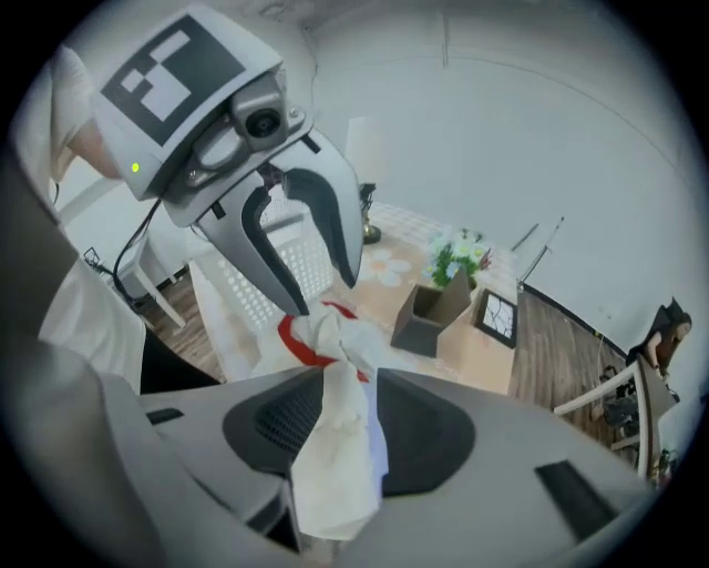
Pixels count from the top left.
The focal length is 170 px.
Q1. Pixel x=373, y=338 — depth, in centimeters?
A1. 30.3

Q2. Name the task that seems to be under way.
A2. handling white and red cloth

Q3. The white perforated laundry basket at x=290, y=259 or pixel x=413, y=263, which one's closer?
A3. white perforated laundry basket at x=290, y=259

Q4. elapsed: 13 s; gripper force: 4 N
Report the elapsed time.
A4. 13 s

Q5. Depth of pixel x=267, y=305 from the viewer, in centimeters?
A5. 27.7

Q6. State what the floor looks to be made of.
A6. The floor looks like it is made of wood planks.

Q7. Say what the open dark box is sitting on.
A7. The open dark box is on the table.

